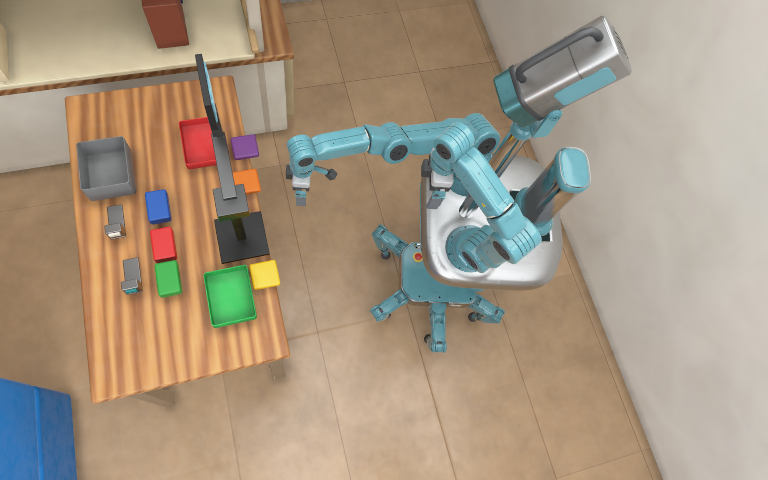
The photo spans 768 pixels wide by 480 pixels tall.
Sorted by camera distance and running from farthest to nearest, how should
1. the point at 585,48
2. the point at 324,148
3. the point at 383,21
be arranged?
the point at 383,21 > the point at 324,148 > the point at 585,48

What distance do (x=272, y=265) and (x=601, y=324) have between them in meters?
1.78

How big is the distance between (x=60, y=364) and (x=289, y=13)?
221.2 centimetres

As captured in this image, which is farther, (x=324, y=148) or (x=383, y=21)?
(x=383, y=21)

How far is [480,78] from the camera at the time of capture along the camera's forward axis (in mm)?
3226

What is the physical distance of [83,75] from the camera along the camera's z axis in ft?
6.73

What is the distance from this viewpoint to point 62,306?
246.4 cm

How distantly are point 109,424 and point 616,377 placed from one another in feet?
7.66

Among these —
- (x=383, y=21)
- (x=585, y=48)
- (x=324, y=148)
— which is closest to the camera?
(x=585, y=48)

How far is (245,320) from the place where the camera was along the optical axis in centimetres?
175.8

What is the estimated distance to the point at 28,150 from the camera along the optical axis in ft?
8.30

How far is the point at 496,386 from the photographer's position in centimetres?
259.6

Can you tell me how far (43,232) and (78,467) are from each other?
107.6 cm

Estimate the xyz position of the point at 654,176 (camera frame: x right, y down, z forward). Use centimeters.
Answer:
(109.1, -25.6, 221.3)

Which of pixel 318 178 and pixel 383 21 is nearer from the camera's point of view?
pixel 318 178

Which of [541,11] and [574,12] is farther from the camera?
[541,11]

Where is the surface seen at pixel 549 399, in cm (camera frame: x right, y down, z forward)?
(78.7, 75.9, 260.8)

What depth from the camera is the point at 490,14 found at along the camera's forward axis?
327.4 cm

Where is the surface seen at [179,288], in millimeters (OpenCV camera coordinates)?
(-652, 155, 1749)

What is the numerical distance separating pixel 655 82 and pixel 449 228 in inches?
41.08

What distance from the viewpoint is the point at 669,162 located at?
211.9cm

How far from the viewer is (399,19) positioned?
10.833 feet

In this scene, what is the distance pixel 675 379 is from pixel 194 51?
7.853 ft
